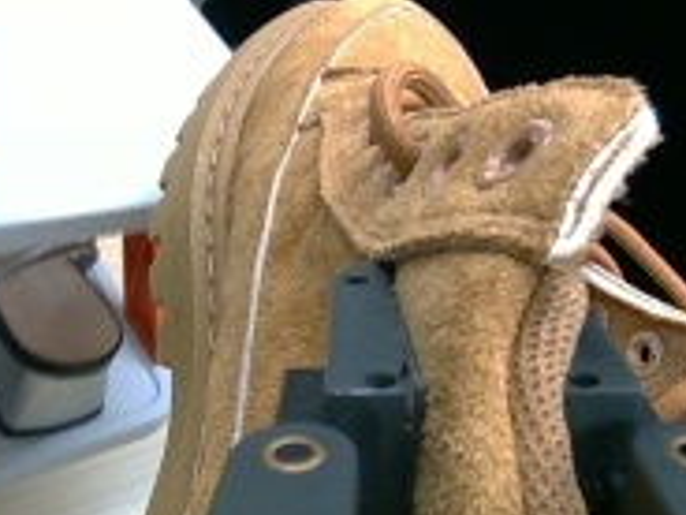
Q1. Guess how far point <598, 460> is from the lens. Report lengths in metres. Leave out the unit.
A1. 0.081

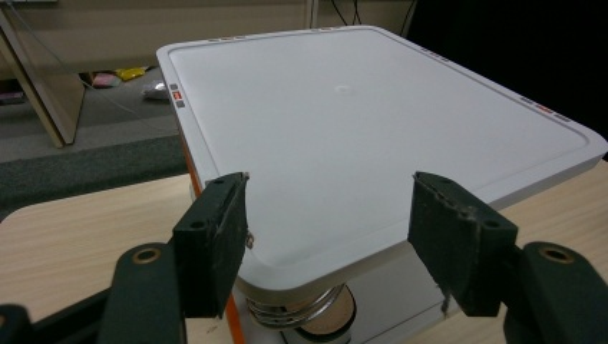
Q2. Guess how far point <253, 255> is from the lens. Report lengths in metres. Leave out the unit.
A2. 0.120

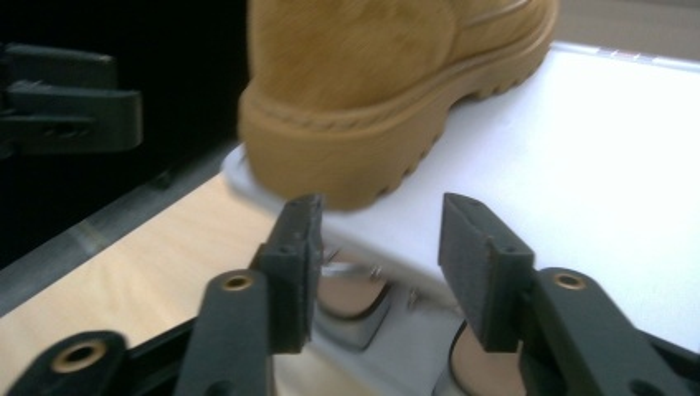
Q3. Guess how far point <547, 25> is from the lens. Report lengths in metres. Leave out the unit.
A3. 0.229

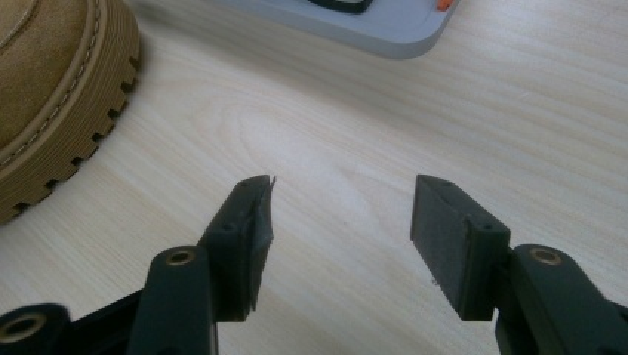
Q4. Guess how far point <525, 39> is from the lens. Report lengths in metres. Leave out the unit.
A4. 0.180

